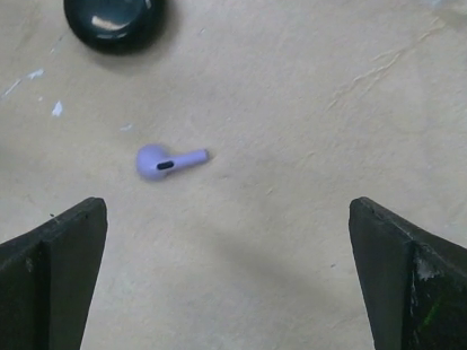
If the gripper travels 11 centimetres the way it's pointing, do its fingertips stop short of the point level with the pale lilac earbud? no
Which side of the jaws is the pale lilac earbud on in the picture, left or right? left
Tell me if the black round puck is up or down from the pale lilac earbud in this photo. up
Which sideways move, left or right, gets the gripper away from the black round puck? right
